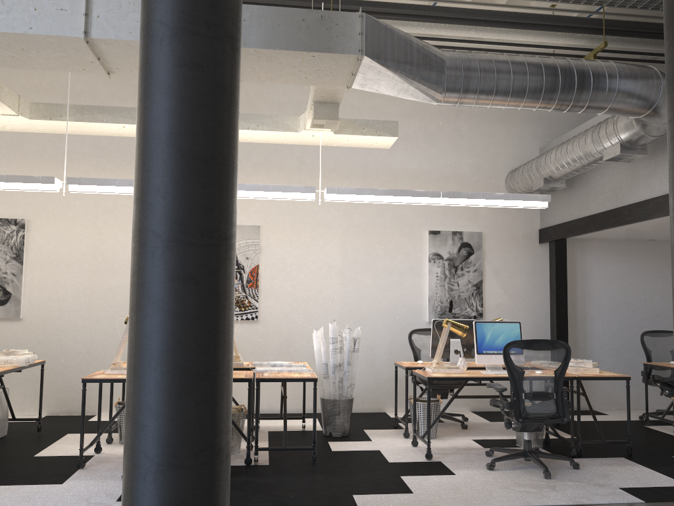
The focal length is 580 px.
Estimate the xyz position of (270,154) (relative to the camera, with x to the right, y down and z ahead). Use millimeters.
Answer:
(-853, -1372, 7456)

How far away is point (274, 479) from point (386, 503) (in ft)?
3.15

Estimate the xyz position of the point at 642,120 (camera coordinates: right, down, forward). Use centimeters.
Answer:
(240, -112, 460)

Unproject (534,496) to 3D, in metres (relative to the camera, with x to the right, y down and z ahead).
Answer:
(1.40, 1.67, 4.15)

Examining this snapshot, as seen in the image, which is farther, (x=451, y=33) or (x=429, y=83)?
(x=451, y=33)

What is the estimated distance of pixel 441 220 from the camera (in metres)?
7.67

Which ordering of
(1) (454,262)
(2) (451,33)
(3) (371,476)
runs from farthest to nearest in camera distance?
1. (1) (454,262)
2. (2) (451,33)
3. (3) (371,476)

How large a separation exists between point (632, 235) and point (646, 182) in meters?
2.03

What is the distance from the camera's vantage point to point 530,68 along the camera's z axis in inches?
164

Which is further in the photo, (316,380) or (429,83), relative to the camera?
(316,380)

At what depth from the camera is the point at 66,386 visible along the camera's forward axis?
6951 millimetres

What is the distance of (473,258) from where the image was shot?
763 centimetres

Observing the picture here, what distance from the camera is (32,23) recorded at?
3651 millimetres

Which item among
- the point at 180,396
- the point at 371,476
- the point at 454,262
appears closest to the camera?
the point at 180,396

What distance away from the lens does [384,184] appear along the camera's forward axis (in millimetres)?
7611

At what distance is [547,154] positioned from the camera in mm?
6688

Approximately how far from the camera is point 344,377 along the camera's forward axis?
6001 millimetres

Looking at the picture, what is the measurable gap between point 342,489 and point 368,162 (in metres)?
4.49

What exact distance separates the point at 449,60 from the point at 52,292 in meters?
5.42

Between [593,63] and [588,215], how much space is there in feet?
9.06

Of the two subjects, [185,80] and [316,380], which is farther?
[316,380]

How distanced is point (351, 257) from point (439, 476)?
11.2 feet

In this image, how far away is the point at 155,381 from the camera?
2751 mm
